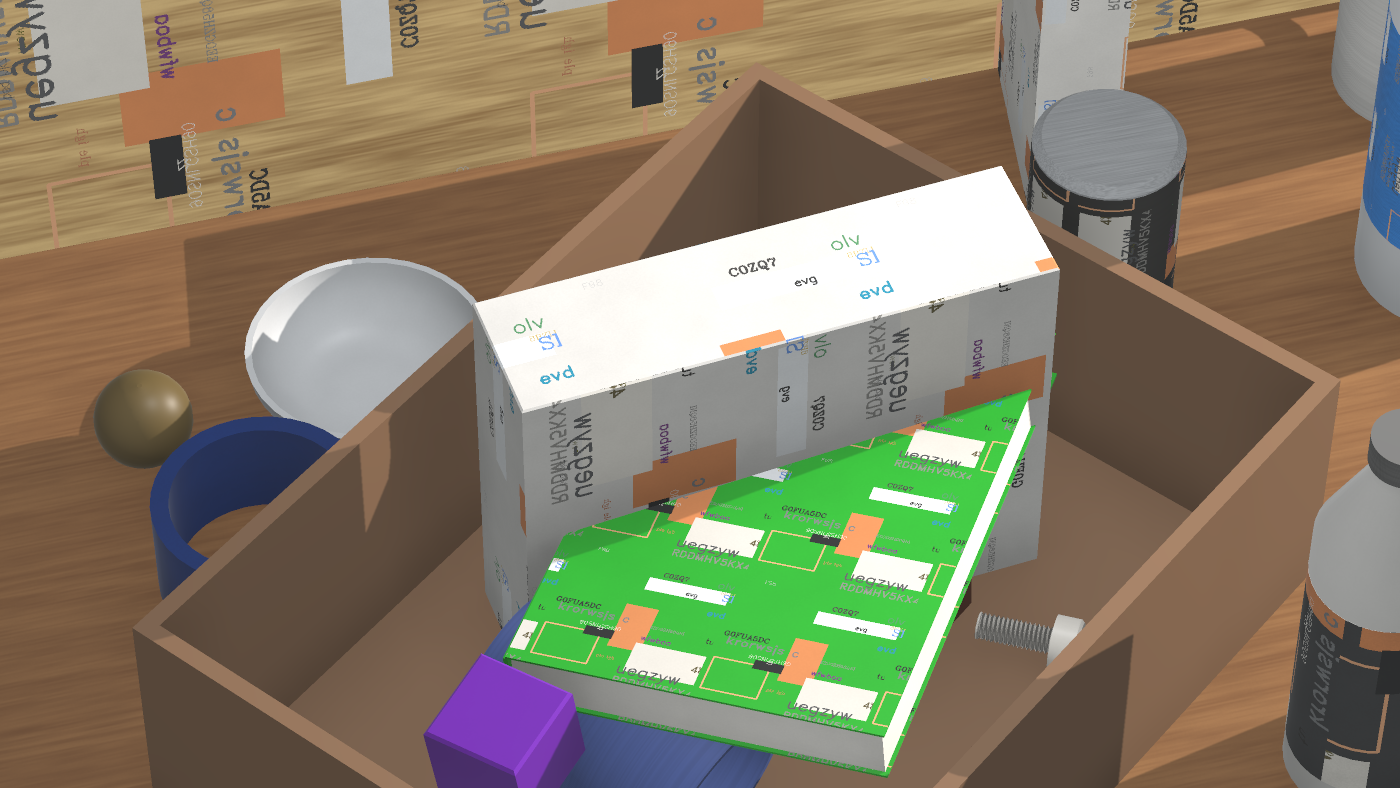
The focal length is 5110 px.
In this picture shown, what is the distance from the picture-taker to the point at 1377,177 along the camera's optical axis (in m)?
2.232

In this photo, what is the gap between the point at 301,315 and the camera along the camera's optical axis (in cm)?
224.4

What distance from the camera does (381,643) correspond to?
2.139 meters

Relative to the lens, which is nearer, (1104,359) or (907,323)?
(907,323)

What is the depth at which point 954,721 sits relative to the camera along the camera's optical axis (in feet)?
6.929

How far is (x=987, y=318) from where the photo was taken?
6.702ft

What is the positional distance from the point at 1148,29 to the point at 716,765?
786 millimetres

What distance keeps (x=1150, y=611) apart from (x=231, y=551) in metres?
0.365

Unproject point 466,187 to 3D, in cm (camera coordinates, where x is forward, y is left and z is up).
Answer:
(232.1, 10.6, 9.4)

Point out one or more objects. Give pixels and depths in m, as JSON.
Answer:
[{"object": "bowl", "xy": [349, 337], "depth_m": 2.251}, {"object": "cube", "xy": [504, 731], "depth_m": 1.971}]

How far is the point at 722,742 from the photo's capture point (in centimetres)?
199.3

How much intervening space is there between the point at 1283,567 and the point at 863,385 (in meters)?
0.214

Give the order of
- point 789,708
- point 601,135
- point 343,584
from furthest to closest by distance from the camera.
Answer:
point 601,135
point 343,584
point 789,708

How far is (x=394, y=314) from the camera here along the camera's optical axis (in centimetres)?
225.3

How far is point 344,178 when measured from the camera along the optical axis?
2.656 metres

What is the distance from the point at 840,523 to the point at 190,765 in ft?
0.906

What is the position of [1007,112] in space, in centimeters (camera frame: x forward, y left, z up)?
(235.2, -14.1, 13.0)

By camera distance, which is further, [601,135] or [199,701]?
[601,135]
